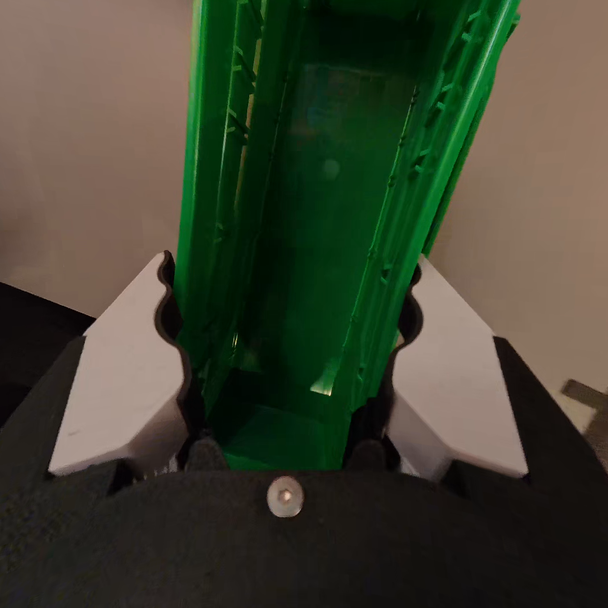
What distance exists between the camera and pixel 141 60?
332mm

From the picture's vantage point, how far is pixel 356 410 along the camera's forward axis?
161mm

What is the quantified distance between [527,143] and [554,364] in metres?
0.238

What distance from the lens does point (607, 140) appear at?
0.304 meters

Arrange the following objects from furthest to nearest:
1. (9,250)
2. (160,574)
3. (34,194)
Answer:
(9,250) > (34,194) > (160,574)

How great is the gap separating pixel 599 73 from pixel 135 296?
0.437 metres

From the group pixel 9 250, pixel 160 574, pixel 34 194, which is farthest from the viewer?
pixel 9 250

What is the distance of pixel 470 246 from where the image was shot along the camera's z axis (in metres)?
0.345

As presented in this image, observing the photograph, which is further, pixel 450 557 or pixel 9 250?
pixel 9 250

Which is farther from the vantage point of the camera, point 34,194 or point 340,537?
point 34,194

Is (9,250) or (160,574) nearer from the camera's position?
(160,574)

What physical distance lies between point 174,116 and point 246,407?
33.5 cm

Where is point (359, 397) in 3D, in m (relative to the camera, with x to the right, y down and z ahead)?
(0.026, 0.044, 0.157)

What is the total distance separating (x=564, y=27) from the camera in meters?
0.284

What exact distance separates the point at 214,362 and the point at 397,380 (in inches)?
5.33

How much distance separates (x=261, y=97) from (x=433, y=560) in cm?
18.0

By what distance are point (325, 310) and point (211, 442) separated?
15.6 cm

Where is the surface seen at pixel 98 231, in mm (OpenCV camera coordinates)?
(-273, -97, 394)

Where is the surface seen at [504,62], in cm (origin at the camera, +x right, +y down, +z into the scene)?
(19.3, -23.6, 29.7)

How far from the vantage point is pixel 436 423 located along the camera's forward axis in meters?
0.068

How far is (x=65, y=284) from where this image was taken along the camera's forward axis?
16.60 inches

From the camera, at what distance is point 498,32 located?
9.2 cm

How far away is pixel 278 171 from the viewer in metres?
0.190
